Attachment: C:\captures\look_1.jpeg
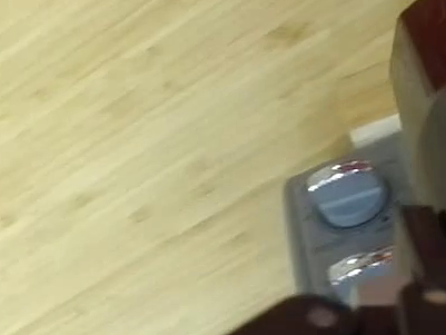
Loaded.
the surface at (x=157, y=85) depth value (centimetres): 50.4
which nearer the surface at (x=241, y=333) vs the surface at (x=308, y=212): surface at (x=241, y=333)
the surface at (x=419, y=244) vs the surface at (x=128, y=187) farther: surface at (x=128, y=187)
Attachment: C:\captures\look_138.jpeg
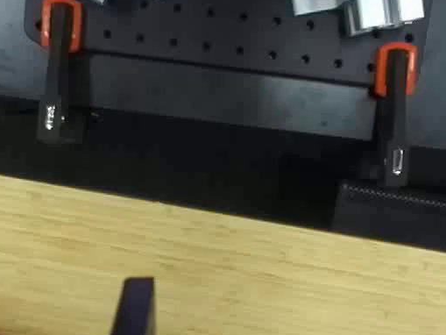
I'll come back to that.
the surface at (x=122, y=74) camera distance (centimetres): 52.7
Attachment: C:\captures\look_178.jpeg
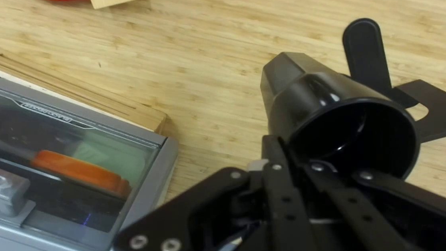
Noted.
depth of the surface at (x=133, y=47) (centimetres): 43.0
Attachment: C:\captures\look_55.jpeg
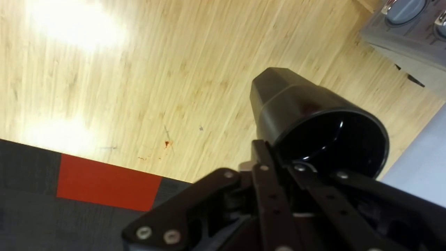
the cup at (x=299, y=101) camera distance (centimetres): 16.2
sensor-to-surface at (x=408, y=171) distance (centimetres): 54.6
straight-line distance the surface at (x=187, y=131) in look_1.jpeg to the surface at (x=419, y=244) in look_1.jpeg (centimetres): 38.0
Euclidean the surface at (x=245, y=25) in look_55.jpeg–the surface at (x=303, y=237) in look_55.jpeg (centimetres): 34.5
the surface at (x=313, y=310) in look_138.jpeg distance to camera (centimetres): 53.9
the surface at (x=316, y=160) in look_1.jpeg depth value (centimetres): 53.1
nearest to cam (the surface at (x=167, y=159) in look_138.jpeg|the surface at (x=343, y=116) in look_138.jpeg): surface at (x=343, y=116) in look_138.jpeg
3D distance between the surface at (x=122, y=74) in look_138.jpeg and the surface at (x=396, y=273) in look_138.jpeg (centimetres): 28.0
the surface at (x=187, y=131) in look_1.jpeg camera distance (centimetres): 52.2
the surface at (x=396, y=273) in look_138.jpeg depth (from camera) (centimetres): 53.8
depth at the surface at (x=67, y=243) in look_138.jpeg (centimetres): 52.9
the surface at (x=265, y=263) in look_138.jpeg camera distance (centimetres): 53.5
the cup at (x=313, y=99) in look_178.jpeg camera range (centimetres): 15.6
